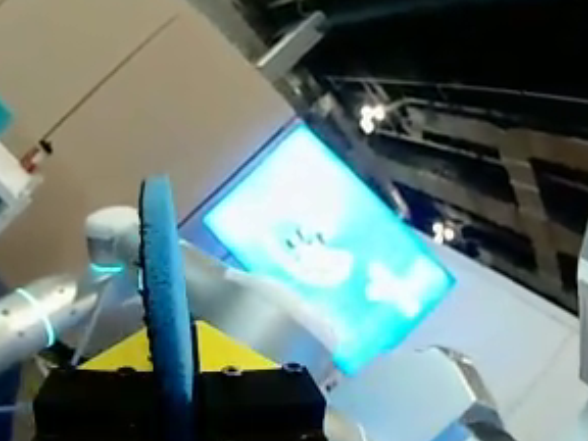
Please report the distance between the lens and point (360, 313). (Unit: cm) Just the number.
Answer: 189.0
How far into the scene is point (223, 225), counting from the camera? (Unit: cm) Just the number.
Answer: 196.7
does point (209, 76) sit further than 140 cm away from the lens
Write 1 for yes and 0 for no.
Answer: 1
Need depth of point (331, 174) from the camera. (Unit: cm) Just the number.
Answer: 195.1
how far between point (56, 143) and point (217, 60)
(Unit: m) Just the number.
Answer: 0.930
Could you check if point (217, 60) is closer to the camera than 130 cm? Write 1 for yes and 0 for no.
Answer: 0
